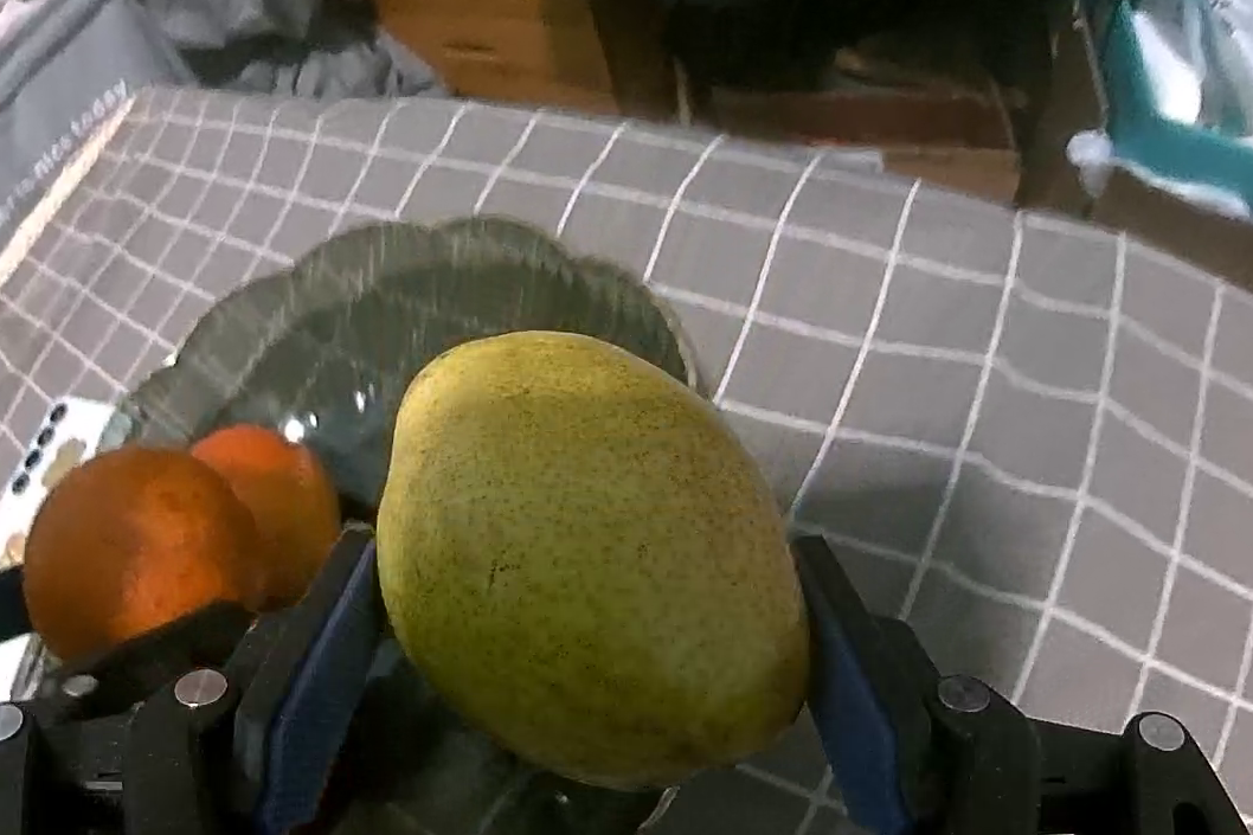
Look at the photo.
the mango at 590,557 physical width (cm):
5.3
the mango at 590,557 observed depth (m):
0.080
